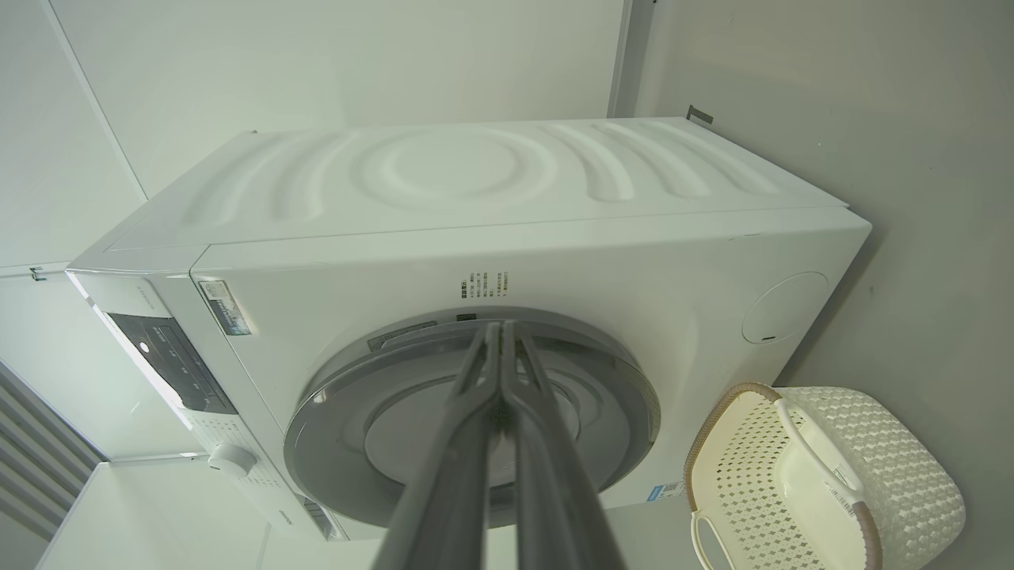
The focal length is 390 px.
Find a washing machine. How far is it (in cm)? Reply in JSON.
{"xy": [294, 287], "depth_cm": 34.7}
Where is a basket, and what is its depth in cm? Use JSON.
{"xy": [836, 517], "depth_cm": 48.8}
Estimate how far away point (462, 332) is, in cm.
37.0
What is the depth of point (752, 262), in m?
0.41
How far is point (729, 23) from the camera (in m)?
0.65
